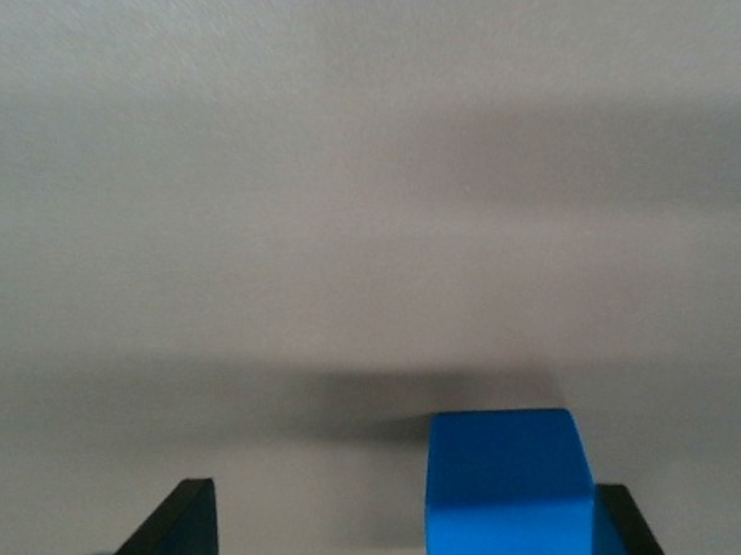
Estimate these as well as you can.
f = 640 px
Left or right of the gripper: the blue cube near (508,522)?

Right.

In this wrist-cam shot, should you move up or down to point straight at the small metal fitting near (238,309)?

I'd need a view that shows the small metal fitting, and this one doesn't.

